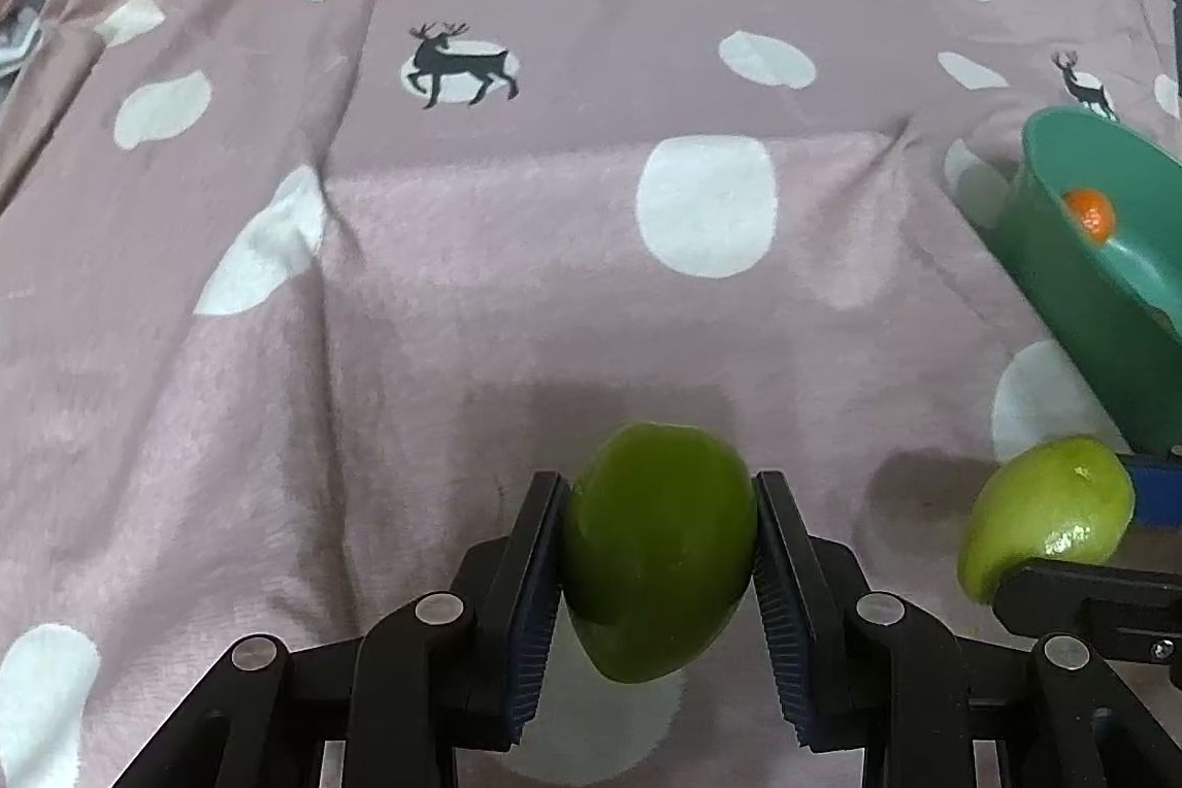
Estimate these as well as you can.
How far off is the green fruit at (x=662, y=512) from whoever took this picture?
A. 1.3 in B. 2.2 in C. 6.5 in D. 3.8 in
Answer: D. 3.8 in
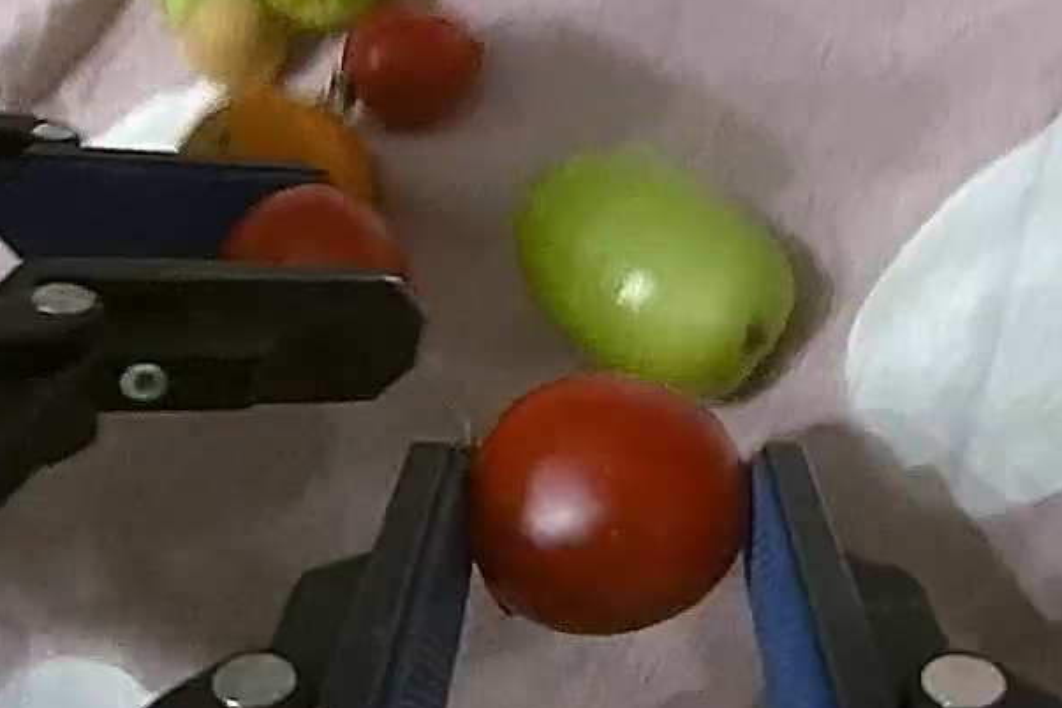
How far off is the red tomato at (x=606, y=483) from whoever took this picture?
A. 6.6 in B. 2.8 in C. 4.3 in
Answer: C. 4.3 in
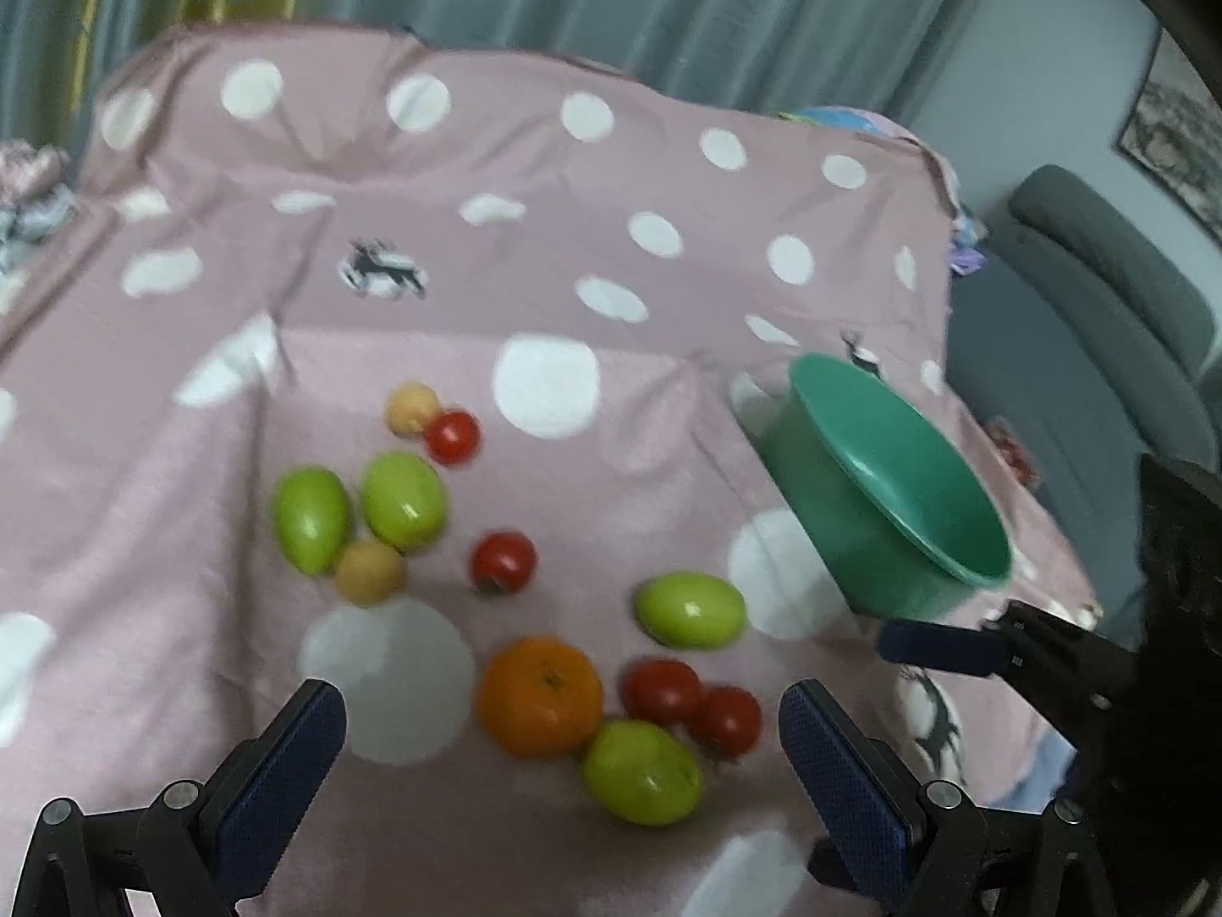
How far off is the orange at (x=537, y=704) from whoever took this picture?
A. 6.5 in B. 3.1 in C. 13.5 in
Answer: A. 6.5 in
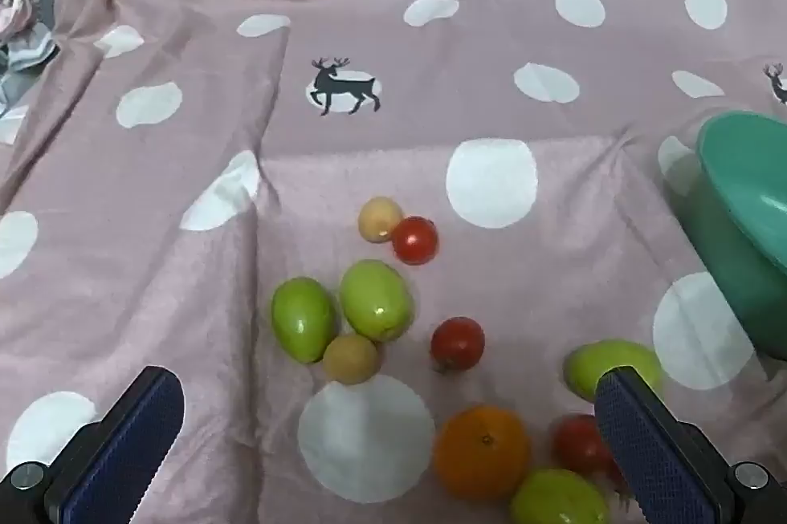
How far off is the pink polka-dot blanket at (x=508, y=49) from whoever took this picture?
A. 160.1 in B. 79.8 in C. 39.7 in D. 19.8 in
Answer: D. 19.8 in
